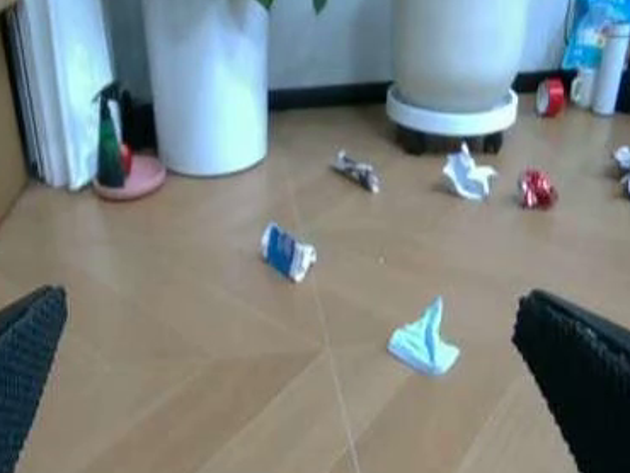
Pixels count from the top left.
The camera's distance to pixel (368,38) comes out to 2.04 metres.
The camera's distance to pixel (445,41) comes out to 1.57 metres.
The camera's distance to pixel (217,213) comes out to 1.37 metres.
The camera's distance to pixel (74,119) comes out to 1.40 metres.
